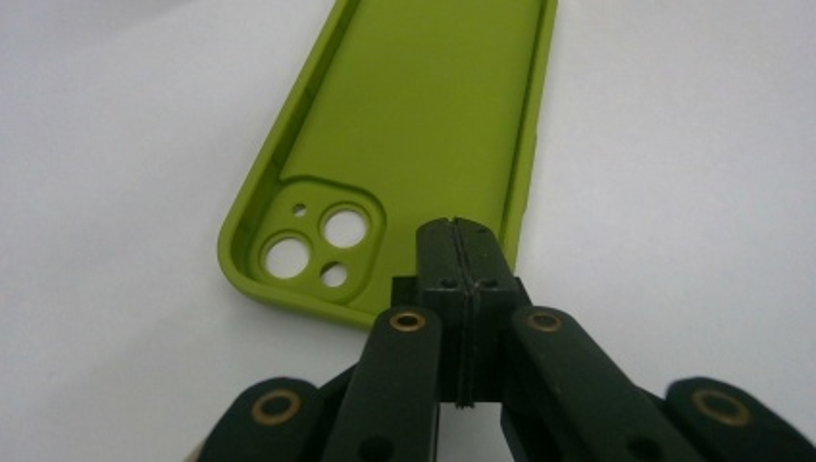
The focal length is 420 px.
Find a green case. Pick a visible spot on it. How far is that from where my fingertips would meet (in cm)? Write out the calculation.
Where the fingertips would meet: pixel (444, 258), depth ≈ 11.4 cm
Green case: pixel (397, 149), depth ≈ 13.5 cm
Ahead = object depth − fingertip depth = 13.5 − 11.4 = 2.1 cm
Right of the fingertips ≈ -1.3 cm
Down from the fingertips ≈ -3.4 cm
Straight-line distance = √(ahead² + right² + down²) = √(2.1² + (-1.3)² + (-3.4)²) = 4.2 cm
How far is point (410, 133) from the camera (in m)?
0.138
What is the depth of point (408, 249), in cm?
11.7
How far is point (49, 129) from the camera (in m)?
0.134
